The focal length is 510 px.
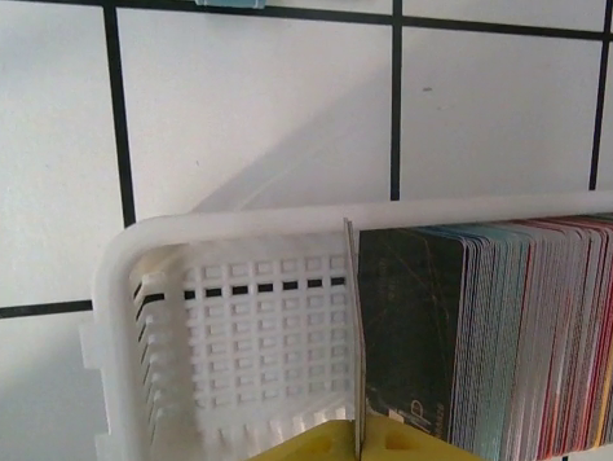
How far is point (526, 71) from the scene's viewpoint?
0.210m

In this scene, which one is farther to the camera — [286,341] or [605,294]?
[286,341]

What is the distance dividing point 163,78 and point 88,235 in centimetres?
5.9

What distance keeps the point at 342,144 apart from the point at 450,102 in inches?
1.92

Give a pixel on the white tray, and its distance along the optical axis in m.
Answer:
[229, 346], 0.194 m

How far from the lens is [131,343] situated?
0.150 metres

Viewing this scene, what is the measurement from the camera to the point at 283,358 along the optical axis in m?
0.200

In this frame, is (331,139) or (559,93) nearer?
(331,139)

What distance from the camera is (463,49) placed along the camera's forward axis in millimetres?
202

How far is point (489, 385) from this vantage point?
0.161 metres

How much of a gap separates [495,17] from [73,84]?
159 millimetres

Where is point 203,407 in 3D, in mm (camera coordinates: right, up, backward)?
(-39, -68, -196)

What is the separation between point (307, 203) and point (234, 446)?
0.327ft

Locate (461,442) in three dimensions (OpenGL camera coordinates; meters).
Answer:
(0.051, -0.070, -0.161)

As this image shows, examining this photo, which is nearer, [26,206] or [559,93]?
[26,206]

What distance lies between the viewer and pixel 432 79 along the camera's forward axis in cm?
20.1

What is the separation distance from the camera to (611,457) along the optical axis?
0.259 metres

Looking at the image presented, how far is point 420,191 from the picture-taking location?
8.13 inches
